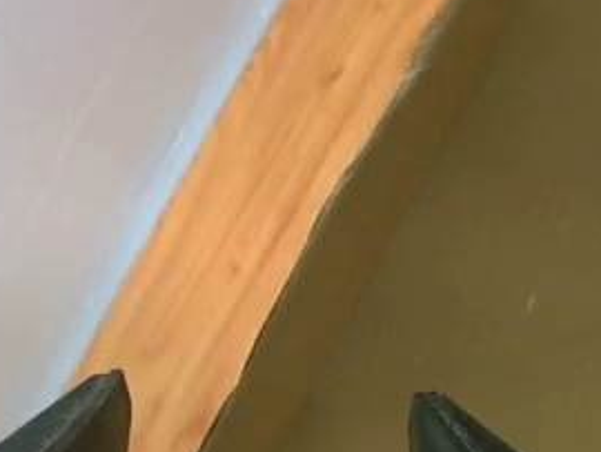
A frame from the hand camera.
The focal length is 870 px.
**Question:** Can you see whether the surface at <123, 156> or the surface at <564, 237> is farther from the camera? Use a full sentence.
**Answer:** Comparing the surface at <564, 237> and the surface at <123, 156>, the more distant object is the surface at <123, 156>.

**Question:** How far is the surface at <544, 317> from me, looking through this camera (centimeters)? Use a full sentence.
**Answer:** By my estimate, the surface at <544, 317> is 25.3 centimeters from the camera.

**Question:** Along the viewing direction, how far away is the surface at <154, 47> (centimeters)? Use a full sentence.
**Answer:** In this image, the depth of the surface at <154, 47> is roughly 63.4 centimeters.

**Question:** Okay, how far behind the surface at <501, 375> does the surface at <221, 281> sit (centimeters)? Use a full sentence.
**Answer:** Depth-wise, the surface at <221, 281> exceeds the surface at <501, 375> by 34.1 centimeters.

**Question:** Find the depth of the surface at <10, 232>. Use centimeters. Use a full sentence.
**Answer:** Seen from the camera, the surface at <10, 232> lies at a depth of 59.6 centimeters.

